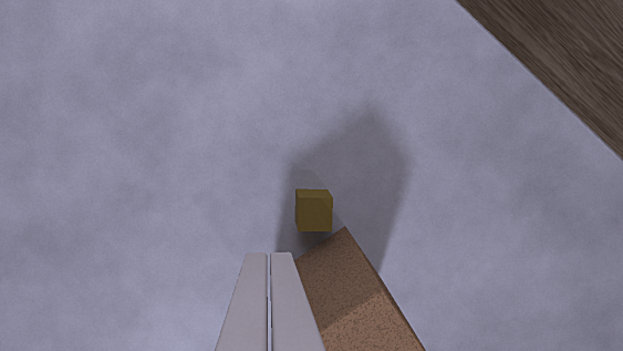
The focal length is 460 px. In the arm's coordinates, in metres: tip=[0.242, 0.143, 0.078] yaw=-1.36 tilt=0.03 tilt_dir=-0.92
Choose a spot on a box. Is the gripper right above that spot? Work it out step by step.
Box: at (357, 312)
Going straight down, the gripper lands at: (260, 163)
Gap right in the picture ≈ 0.043 m
Gap up in the picture ≈ -0.055 m
Picture right, in the arm's axes = (cos(yaw), sin(yaw)) = (cos(-1.36), sin(-1.36)) = (0.209, -0.978)
Picture up, in the arm's axes = (-sin(yaw), cos(yaw)) = (0.978, 0.209)
Move = gap right · picture right + gap up · picture up = 0.043 · (0.209, -0.978) + (-0.055) · (0.978, 0.209) = (-0.045, -0.054) m
Goal = tip + move = (0.242, 0.143) + (-0.045, -0.054) = (0.197, 0.089) m
Distance to move = √((-0.045)² + (-0.054)²) = 0.070 m
Lined up (within 0.02 m)? 0.070 ≥ 0.02, so no
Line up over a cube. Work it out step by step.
Cube: at (313, 210)
Going straight down, the gripper lands at: (260, 163)
Gap right in the picture ≈ 0.032 m
Gap up in the picture ≈ -0.027 m
Picture right, in the arm's axes = (cos(yaw), sin(yaw)) = (cos(-1.36), sin(-1.36)) = (0.209, -0.978)
Picture up, in the arm's axes = (-sin(yaw), cos(yaw)) = (0.978, 0.209)
Move = gap right · picture right + gap up · picture up = 0.032 · (0.209, -0.978) + (-0.027) · (0.978, 0.209) = (-0.020, -0.037) m
Goal = tip + move = (0.242, 0.143) + (-0.020, -0.037) = (0.222, 0.106) m
Distance to move = √((-0.020)² + (-0.037)²) = 0.042 m
Lined up before the move (within 0.02 m)? 0.042 ≥ 0.02, so no
